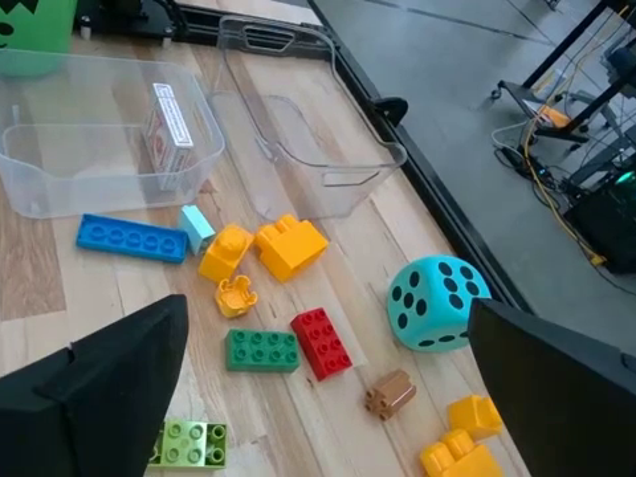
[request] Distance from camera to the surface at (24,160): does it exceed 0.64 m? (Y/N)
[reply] N
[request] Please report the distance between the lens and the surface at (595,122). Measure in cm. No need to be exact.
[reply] Around 365 cm.
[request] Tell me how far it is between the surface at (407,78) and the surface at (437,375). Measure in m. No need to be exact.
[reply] Best guess: 3.11 m.
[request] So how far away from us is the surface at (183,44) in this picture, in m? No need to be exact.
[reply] About 0.64 m from the camera.
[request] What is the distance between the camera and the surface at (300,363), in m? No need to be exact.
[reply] Maybe 0.39 m.
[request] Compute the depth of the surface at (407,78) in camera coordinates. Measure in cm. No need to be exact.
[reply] Maybe 324 cm.
